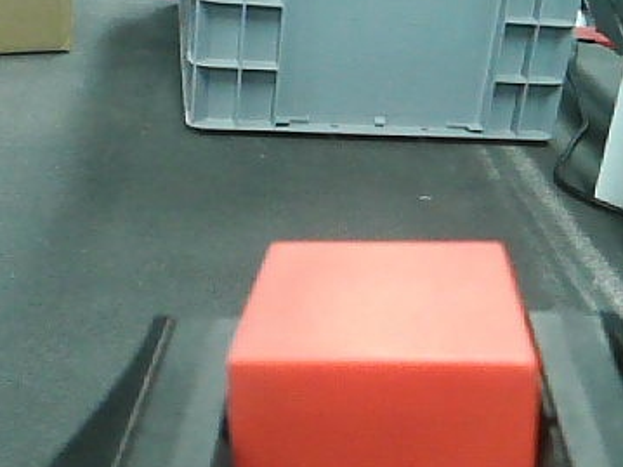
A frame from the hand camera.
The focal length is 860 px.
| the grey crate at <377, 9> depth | 0.824 m. |
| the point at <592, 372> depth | 0.102 m. |
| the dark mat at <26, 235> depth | 0.647 m. |
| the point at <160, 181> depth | 0.751 m. |
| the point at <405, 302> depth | 0.097 m. |
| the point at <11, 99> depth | 0.892 m. |
